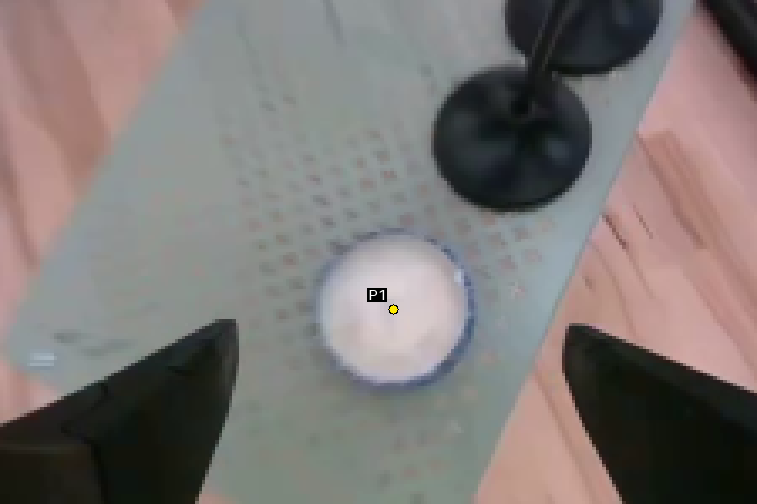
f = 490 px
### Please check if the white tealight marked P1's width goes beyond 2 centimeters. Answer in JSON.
{"estimate": true}

